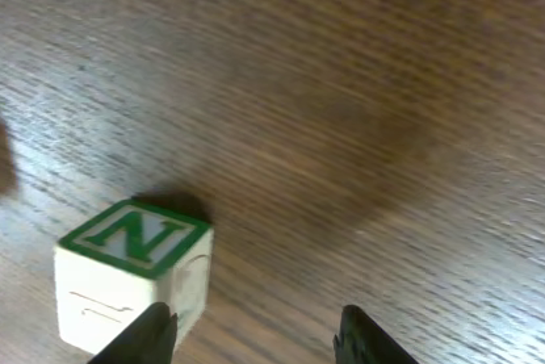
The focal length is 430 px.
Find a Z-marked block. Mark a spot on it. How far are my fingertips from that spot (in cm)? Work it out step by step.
Where the fingertips would meet: at (252, 326), depth ≈ 9.5 cm
Z-marked block: at (133, 258), depth ≈ 10.1 cm
Forward = object depth − fingertip depth = 10.1 − 9.5 = 0.6 cm
Right of the fingertips ≈ -2.8 cm
Down from the fingertips ≈ -1.4 cm
Total distance = √(forward² + right² + down²) = √(0.6² + (-2.8)² + (-1.4)²) = 3.2 cm
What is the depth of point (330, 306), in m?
0.116
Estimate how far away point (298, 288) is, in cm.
11.7
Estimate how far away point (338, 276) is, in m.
0.112
